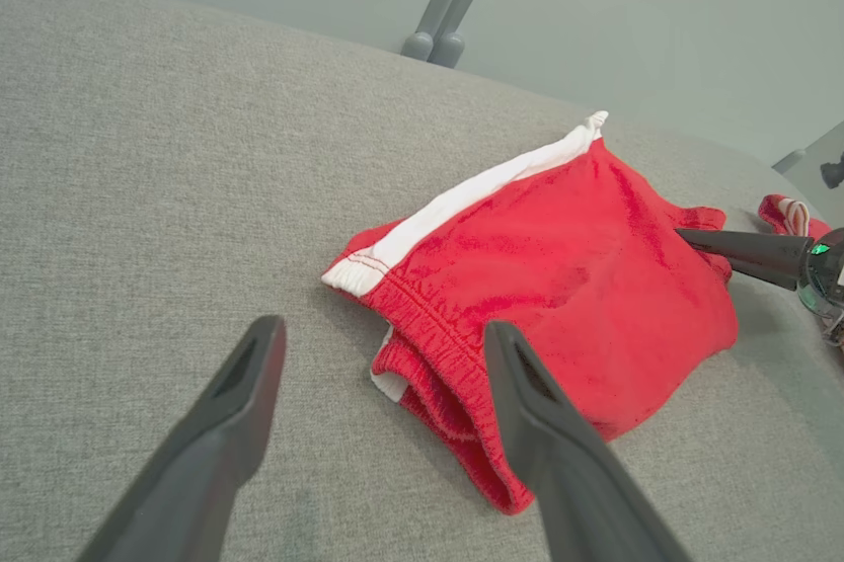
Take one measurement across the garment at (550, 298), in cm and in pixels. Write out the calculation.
True size ≈ 14.8 cm
Edge pixels: (464, 182), (641, 422)
Size in pixels = √((641 - 464)² + (422 - 182)²) = 298 px
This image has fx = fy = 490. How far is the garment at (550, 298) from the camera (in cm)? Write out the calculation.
Distance = focal length × true size / size in pixels = 490 × 14.8 / 298 = 24.3 cm
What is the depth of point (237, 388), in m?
0.083
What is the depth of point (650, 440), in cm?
25.4
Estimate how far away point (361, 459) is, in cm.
19.5
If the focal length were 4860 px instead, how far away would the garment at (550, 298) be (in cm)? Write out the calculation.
Distance = focal length × true size / size in pixels = 4860 × 14.8 / 298 = 241.4 cm
